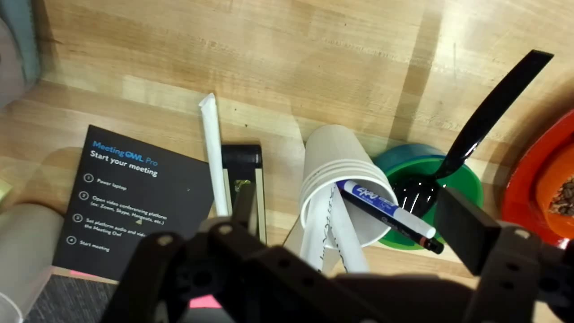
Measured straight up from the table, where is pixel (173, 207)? 0.7 in
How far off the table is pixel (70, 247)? 1.9 in
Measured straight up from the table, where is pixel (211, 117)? 0.7 in
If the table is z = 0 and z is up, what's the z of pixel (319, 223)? 4.5 in
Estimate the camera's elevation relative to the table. 12.3 in
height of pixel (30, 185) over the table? 0.0 in
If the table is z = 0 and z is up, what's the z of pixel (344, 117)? 0.0 in
